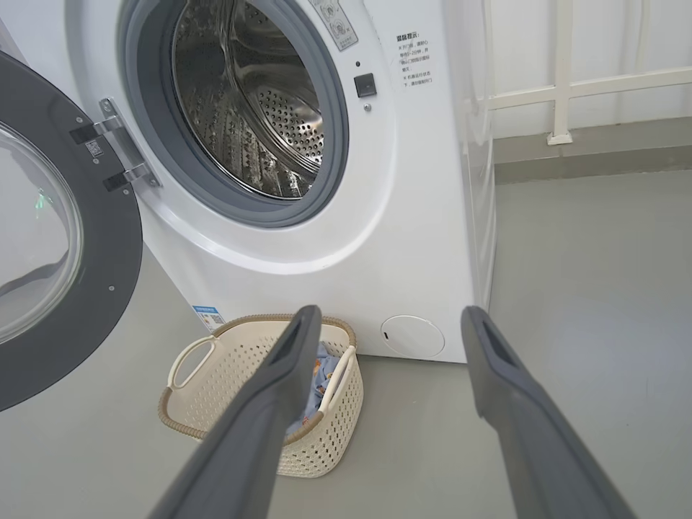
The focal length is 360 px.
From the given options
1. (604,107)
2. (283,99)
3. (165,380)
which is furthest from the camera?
(604,107)

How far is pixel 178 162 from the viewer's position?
54.9 centimetres

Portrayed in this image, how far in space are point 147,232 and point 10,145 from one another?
235mm

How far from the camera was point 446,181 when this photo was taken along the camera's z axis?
0.388 m

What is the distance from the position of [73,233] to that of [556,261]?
2.717 feet

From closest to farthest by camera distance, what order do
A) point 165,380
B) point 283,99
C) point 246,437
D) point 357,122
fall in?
point 246,437, point 357,122, point 283,99, point 165,380

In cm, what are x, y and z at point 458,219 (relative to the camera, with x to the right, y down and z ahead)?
(13.1, -4.6, 41.0)

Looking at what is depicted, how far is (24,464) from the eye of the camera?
0.711 meters

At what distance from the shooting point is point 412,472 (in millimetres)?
471

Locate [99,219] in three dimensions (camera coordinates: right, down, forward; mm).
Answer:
(-339, -55, 517)

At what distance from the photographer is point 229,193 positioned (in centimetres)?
57.8

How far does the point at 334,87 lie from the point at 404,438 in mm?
473

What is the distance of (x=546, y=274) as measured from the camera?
0.694 meters

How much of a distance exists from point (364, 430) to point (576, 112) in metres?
1.105

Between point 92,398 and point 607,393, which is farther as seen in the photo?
point 92,398

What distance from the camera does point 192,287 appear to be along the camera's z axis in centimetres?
70.2

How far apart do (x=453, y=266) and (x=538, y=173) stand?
75.0 cm

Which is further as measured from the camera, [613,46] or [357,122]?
[613,46]

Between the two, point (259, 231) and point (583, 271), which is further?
point (583, 271)

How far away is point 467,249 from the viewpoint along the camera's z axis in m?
0.431

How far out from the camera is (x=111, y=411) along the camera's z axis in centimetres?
75.8

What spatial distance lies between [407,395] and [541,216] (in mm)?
589

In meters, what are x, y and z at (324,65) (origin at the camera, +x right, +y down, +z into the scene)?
(-0.024, -0.205, 0.380)
